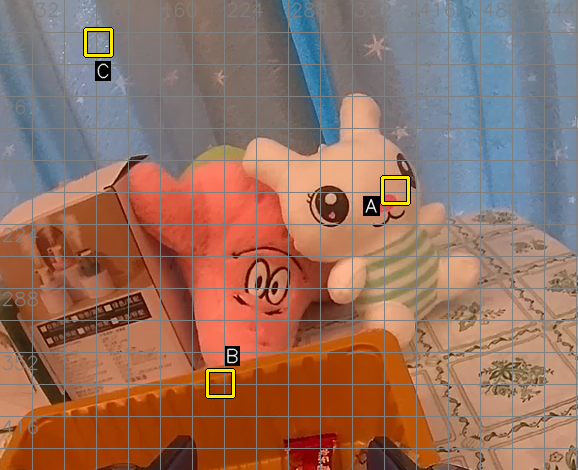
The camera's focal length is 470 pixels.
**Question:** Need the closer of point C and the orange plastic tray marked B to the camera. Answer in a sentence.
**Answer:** The closer one is the orange plastic tray marked B.

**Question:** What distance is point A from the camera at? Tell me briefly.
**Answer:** Somewhere near 353 mm.

